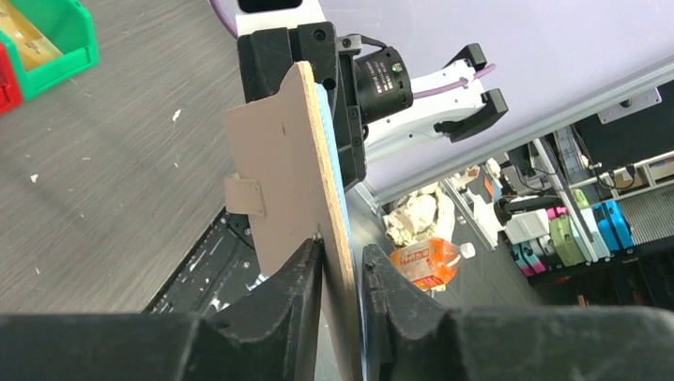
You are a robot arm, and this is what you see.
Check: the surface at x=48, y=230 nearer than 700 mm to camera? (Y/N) Y.
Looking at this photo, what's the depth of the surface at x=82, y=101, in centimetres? The camera is 54 cm from the surface at x=82, y=101.
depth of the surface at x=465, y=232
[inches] 56 in, roughly.
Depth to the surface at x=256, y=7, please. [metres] It's about 0.26 m away.
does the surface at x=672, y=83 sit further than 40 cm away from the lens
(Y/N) Y.
